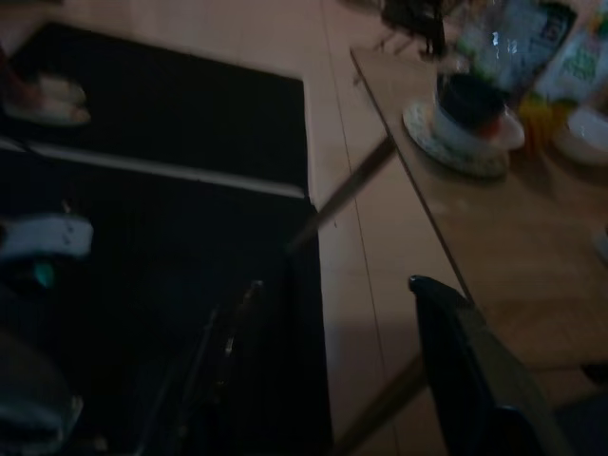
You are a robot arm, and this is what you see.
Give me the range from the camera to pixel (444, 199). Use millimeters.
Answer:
I'd say 558 mm.
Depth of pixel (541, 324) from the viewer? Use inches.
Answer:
Depth: 17.2 in.
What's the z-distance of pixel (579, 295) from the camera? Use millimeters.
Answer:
Looks like 495 mm.
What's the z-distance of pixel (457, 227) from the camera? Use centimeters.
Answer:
Depth: 52.1 cm.
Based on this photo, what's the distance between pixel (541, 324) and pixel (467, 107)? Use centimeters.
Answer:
It's about 32.8 cm.
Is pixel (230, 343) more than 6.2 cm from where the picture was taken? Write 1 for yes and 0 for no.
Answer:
1
